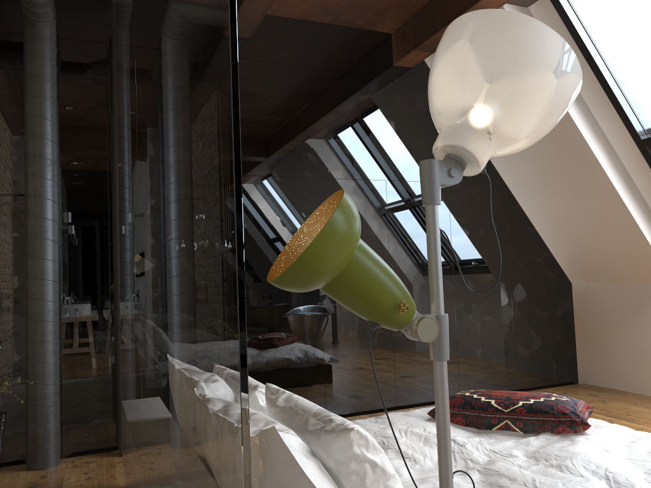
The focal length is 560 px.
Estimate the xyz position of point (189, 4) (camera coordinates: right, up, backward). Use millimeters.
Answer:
(-228, 403, -947)

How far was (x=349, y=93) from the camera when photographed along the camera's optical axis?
494 centimetres

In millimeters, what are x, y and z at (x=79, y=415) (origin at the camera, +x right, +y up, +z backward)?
(-1719, -1200, -3933)

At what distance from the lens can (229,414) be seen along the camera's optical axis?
2.34ft

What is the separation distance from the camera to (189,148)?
3.18ft

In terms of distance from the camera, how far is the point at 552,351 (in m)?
5.61

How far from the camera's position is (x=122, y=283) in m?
3.01

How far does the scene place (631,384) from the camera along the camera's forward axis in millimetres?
5148

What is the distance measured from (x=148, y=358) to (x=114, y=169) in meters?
2.60

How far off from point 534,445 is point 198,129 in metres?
2.22

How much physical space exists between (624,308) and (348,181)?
2.82m

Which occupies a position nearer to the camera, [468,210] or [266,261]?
[266,261]

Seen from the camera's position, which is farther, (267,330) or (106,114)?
(267,330)

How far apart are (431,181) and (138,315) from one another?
1424 mm

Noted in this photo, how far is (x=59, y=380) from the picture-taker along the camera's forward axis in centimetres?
374

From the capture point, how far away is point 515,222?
5.55m

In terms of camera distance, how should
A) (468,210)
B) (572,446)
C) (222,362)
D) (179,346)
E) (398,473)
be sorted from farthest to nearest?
(468,210), (572,446), (398,473), (179,346), (222,362)

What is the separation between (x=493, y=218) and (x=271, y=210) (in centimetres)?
223

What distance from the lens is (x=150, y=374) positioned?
1653 mm

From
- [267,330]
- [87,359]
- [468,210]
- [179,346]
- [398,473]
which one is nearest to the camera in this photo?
[179,346]

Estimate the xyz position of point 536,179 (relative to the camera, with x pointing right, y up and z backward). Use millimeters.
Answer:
(1941, 594, -5191)

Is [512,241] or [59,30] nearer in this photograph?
[59,30]

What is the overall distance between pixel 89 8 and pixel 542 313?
4812mm
